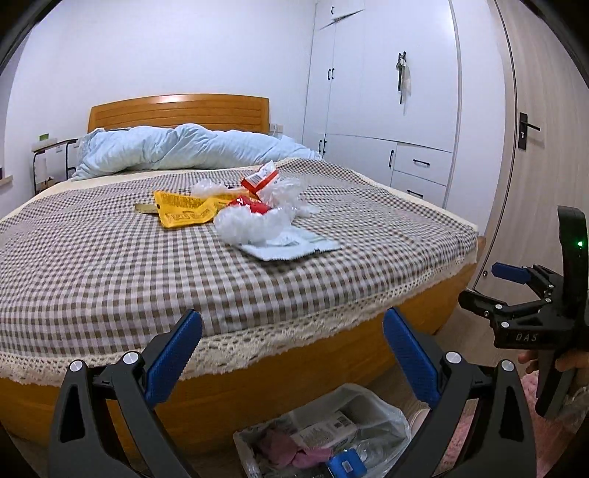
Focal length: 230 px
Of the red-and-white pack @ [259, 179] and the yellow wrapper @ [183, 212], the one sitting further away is the red-and-white pack.
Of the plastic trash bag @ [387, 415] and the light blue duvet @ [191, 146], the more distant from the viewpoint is the light blue duvet.
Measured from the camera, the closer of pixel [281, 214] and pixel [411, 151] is pixel [281, 214].
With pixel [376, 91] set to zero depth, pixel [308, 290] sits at -107.2 cm.
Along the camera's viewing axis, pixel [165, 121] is 155.5 cm out.
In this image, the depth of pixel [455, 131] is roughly 89.7 cm.
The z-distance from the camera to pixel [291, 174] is 89.0 cm.
